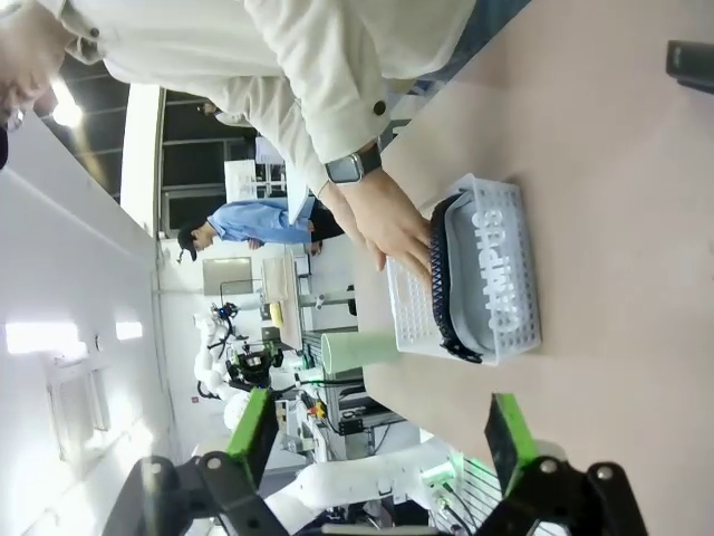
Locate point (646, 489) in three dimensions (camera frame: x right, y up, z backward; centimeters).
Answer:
(27.9, -20.5, -27.6)

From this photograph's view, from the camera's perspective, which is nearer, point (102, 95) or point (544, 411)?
point (544, 411)

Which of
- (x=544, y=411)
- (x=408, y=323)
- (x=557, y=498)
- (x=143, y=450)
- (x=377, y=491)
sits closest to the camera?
(x=557, y=498)

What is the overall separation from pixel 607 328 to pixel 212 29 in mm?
594

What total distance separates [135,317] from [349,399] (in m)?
3.068

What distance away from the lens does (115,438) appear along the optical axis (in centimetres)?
291.3

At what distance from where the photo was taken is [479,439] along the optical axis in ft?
1.891

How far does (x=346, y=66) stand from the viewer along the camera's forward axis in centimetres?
37.9

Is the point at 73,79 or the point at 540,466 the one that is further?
the point at 73,79

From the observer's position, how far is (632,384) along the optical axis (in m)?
0.308

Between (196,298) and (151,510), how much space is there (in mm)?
5678

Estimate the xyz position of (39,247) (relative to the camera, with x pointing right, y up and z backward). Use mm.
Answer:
(-2178, 200, -2148)

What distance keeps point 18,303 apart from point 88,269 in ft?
4.048

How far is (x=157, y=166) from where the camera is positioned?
4.835 m

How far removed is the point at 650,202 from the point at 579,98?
13.4 centimetres

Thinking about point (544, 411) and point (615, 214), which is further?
point (544, 411)

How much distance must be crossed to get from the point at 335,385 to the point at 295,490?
4.472 ft

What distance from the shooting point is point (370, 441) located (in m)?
2.447

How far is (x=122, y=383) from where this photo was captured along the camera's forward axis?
340.8 centimetres

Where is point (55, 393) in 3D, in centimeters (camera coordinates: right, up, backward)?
(-201.7, -78.1, -207.3)

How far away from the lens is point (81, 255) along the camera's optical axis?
288.7 centimetres

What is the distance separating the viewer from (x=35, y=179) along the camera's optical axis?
2078mm

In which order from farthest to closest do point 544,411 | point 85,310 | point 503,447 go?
1. point 85,310
2. point 544,411
3. point 503,447
